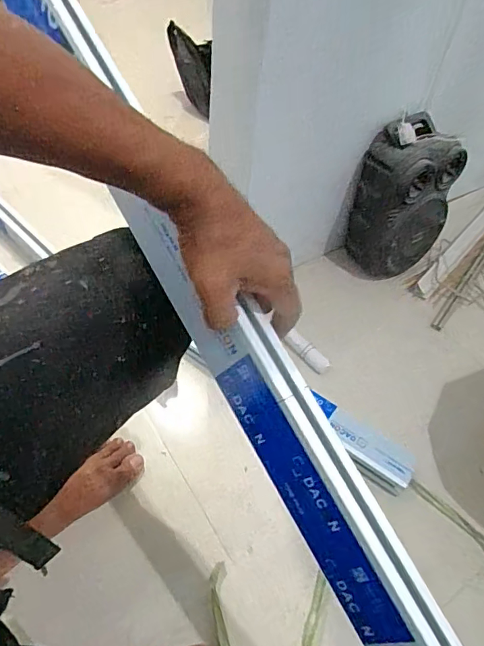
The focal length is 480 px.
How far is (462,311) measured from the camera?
0.985 m

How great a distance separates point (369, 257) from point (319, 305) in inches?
5.71

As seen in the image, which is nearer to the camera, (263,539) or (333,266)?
(263,539)

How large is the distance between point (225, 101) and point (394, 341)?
55.4 centimetres

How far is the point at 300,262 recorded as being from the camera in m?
1.042

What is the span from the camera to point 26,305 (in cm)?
40.9

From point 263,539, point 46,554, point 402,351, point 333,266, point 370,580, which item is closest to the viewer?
point 370,580

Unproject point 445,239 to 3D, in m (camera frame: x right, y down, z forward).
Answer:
(0.470, -0.194, 1.101)

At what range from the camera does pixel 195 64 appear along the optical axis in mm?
1425

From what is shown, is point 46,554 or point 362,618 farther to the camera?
point 46,554

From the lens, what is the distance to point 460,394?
87.4cm

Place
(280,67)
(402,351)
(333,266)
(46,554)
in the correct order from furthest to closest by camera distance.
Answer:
(333,266) > (402,351) > (280,67) > (46,554)

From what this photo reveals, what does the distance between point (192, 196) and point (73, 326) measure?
0.166m

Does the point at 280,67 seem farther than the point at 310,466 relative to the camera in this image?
Yes

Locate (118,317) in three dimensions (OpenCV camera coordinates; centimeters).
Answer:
(-11.2, -0.5, 43.1)

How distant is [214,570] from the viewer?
2.171 ft

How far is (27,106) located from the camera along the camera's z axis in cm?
28.6

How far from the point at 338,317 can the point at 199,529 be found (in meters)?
0.507

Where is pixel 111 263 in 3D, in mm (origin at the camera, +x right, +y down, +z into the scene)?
(-119, -54, 434)

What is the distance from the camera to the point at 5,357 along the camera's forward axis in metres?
0.395

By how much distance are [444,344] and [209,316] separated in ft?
2.357

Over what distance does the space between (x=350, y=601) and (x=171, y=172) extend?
35.3cm

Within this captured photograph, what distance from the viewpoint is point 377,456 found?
2.423 ft
